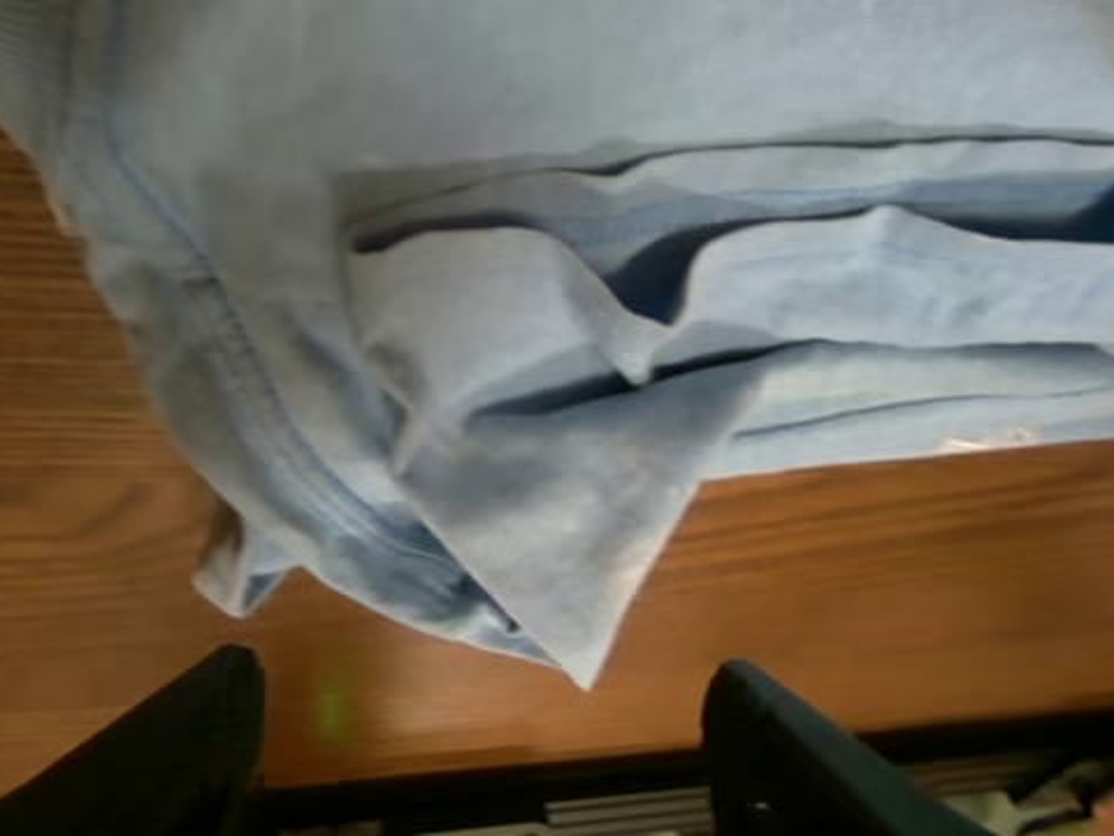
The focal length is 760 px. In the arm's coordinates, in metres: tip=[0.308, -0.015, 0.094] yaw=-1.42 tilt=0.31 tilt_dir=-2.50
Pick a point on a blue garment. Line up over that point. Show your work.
Blue garment: pixel (551, 258)
Where the gripper would land: (432, 350)
Gap right in the image ≈ 0.023 m
Gap up in the image ≈ 0.018 m
Image right, in the arm's axes = (cos(yaw), sin(yaw)) = (cos(-1.42), sin(-1.42)) = (0.150, -0.989)
Image up, in the arm's axes = (-sin(yaw), cos(yaw)) = (0.989, 0.150)
Move = gap right × image right + gap up × image up = 0.023 × (0.150, -0.989) + 0.018 × (0.989, 0.150) = (0.021, -0.020) m
Goal = tip + move = (0.308, -0.015) + (0.021, -0.020) = (0.329, -0.035) m
Distance to move = √(0.021² + (-0.020)²) = 0.029 m
Lined up before moving (within 0.02 m)? 0.029 ≥ 0.02, so no
